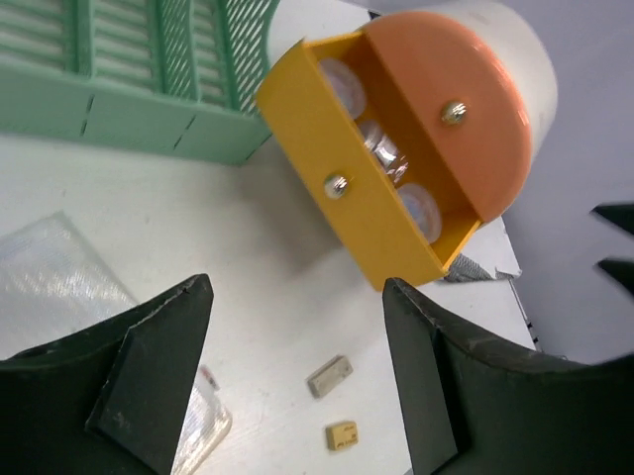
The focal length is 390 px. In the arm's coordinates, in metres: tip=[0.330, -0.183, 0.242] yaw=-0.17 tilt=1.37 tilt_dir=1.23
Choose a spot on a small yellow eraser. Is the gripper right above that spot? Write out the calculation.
Small yellow eraser: pixel (342, 434)
Where the gripper would land: (127, 352)
Gap right in the picture ≈ 0.221 m
Gap up in the picture ≈ -0.066 m
Picture right, in the arm's axes = (cos(yaw), sin(yaw)) = (cos(-0.17), sin(-0.17)) = (0.986, -0.169)
Picture up, in the arm's axes = (-sin(yaw), cos(yaw)) = (0.169, 0.986)
Move = gap right * picture right + gap up * picture up = 0.221 * (0.986, -0.169) + (-0.066) * (0.169, 0.986) = (0.207, -0.102) m
New position = tip + move = (0.330, -0.183) + (0.207, -0.102) = (0.537, -0.285) m
Length of the move = sqrt(0.207^2 + (-0.102)^2) = 0.231 m
Lined up (within 0.02 m)? 0.231 >= 0.02, so no
